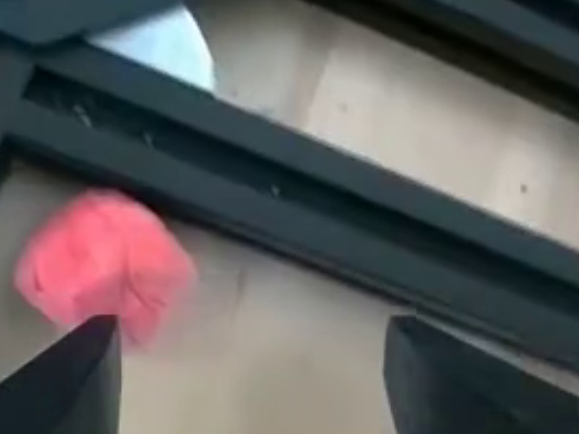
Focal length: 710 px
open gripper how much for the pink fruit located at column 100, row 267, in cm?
Around 2.7 cm across.
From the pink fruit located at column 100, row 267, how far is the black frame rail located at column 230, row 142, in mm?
Roughly 32 mm in a straight line.
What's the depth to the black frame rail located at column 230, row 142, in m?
Its depth is about 0.125 m.
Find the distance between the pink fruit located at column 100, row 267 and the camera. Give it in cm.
Its depth is about 11.6 cm.
